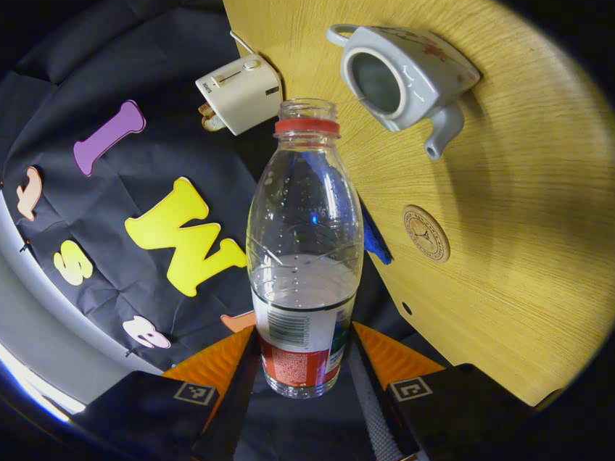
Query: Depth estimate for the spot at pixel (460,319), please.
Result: 32.4 centimetres
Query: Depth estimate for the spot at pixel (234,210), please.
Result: 65.6 centimetres
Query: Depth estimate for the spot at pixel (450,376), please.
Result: 6.3 centimetres
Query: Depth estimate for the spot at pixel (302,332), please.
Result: 10.2 centimetres
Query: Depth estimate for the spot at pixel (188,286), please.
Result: 69.5 centimetres
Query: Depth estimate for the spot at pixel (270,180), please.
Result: 9.8 centimetres
